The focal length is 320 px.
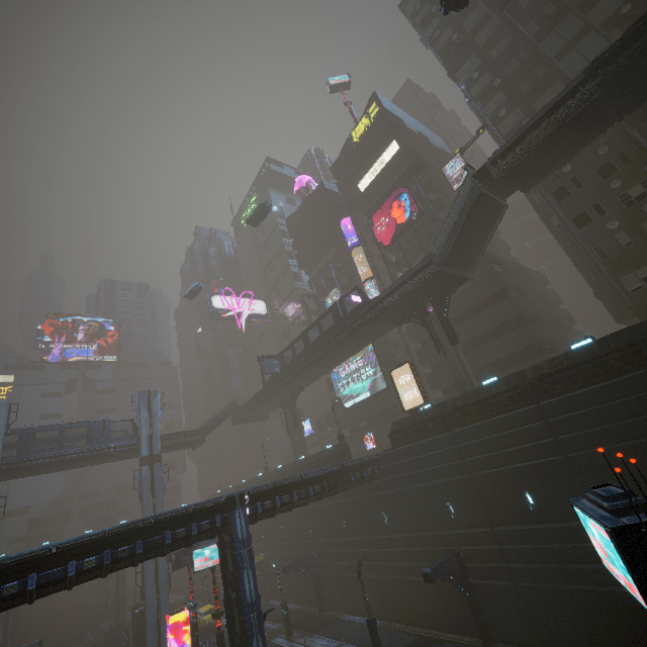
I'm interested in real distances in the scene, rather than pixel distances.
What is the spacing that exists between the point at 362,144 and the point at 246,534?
4988 centimetres

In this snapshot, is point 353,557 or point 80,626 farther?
point 80,626

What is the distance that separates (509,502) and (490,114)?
111 feet

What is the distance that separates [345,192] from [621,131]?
105 feet

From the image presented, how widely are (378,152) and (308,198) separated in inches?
647

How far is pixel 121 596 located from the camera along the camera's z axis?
170 ft

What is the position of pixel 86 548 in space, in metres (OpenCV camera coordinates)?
(-11.02, 10.46, 15.04)

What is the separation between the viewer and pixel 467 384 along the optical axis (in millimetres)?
25328

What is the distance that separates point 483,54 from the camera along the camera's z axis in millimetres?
34062

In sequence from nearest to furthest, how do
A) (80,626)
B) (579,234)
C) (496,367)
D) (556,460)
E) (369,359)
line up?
(556,460), (579,234), (496,367), (369,359), (80,626)

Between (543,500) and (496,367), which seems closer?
(543,500)

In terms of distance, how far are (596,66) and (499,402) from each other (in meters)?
19.7

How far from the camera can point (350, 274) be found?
5094 cm

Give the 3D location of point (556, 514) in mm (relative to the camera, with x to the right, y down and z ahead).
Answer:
(12786, 10456, 17750)

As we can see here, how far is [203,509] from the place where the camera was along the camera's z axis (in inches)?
725

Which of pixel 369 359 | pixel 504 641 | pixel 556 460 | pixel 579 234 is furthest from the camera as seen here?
pixel 369 359

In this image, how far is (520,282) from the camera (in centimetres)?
3409

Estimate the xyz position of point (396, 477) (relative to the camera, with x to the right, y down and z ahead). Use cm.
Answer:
(589, 1240, 2602)

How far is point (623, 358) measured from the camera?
53.5 feet

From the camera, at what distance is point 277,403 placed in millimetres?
48219

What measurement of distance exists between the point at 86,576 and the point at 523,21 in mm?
51272

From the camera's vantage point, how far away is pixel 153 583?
33062mm

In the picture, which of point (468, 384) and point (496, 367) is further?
point (496, 367)
